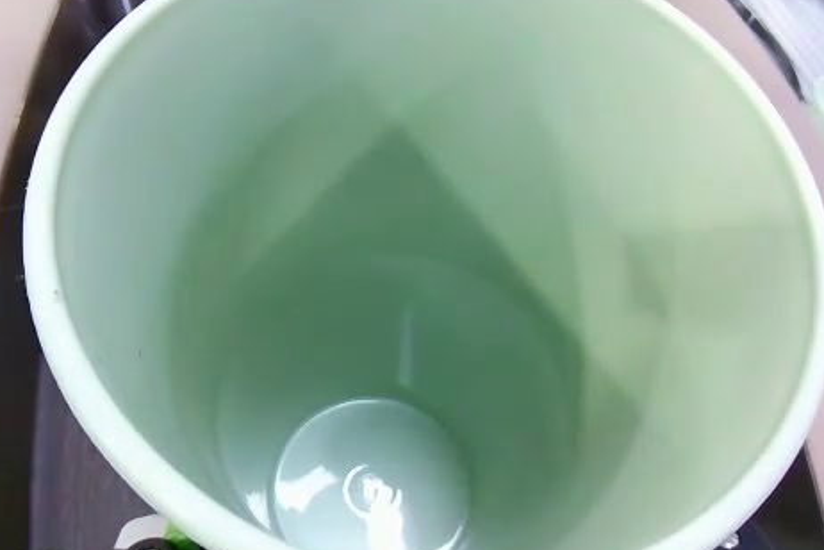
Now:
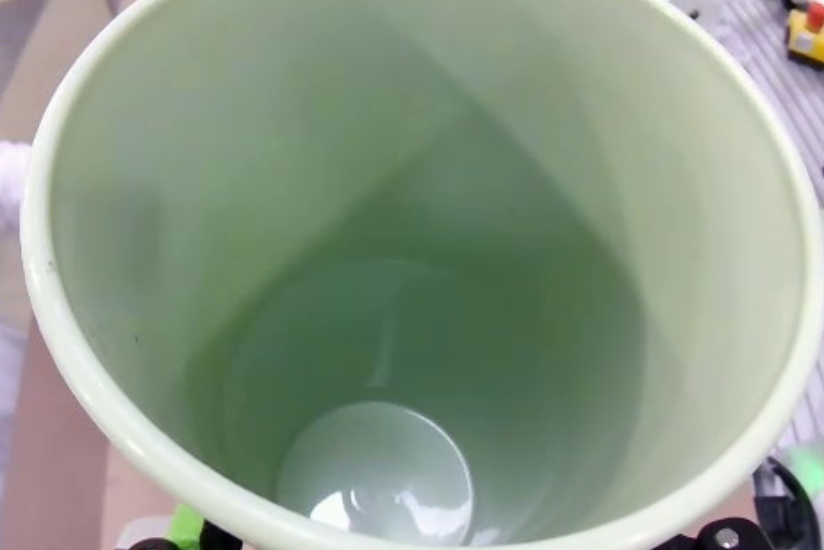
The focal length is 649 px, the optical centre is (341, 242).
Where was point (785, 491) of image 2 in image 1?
out of view
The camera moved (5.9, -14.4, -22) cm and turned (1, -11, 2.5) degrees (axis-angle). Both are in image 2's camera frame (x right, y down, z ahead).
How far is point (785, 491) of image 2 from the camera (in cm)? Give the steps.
Same point in image 1: out of view, so can't triangulate
Estimated depth: about 48.9 cm
